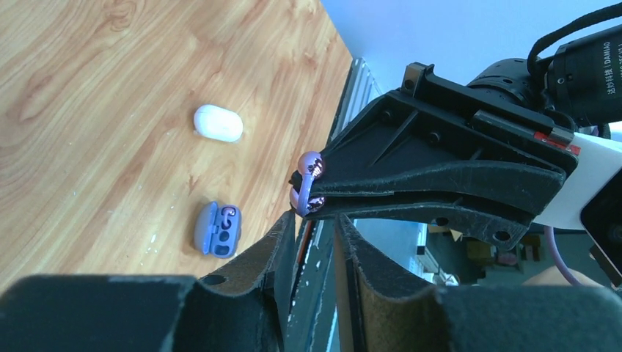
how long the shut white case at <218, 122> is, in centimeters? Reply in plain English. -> Lengthwise, the shut white case at <218, 122> comes in at around 6.4 cm.
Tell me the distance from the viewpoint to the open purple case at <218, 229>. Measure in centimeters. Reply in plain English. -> In this image, the depth of the open purple case at <218, 229> is roughly 37.5 cm.
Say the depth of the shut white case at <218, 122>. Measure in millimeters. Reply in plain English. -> The distance from the camera to the shut white case at <218, 122> is 383 mm.
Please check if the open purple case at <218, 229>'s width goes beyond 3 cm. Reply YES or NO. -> YES
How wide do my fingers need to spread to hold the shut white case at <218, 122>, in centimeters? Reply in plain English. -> The span of the shut white case at <218, 122> from edge to edge is 4.0 cm.
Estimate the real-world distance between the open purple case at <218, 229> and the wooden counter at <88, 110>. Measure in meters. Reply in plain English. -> The vector from the open purple case at <218, 229> to the wooden counter at <88, 110> has a length of 0.177 m.
